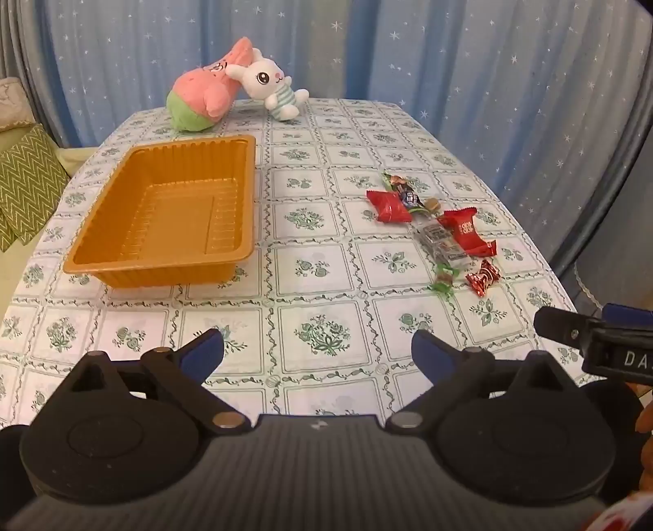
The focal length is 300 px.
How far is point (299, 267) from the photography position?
0.354 m

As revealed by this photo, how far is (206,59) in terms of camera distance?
2.745ft

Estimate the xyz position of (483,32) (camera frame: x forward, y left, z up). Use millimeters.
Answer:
(633, -503, 688)

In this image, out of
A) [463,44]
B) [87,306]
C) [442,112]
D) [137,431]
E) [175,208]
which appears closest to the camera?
[137,431]

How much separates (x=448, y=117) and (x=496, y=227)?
63.0 cm

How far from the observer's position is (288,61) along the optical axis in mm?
813

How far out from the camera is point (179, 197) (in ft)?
1.416

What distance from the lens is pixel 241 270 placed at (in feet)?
1.135

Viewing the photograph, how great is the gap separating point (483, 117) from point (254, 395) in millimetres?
1034

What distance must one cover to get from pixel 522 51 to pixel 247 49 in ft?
2.648

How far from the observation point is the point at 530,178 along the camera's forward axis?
1024 mm

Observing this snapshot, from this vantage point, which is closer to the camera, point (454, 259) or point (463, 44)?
point (454, 259)

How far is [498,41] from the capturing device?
63.3 cm

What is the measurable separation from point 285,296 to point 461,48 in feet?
3.020

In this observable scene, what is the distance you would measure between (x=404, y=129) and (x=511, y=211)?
0.825 meters

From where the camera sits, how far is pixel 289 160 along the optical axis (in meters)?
0.514

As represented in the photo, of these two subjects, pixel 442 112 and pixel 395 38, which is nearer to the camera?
pixel 395 38

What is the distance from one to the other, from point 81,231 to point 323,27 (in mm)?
775

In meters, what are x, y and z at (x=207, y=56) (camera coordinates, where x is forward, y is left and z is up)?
(0.833, 0.380, 0.695)

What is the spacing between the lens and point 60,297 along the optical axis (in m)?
0.282

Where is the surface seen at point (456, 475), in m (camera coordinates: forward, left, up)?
(0.038, -0.024, -0.037)

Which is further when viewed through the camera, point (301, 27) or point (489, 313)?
point (301, 27)

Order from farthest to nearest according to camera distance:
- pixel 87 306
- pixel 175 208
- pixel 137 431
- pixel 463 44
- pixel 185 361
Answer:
pixel 463 44
pixel 175 208
pixel 87 306
pixel 185 361
pixel 137 431
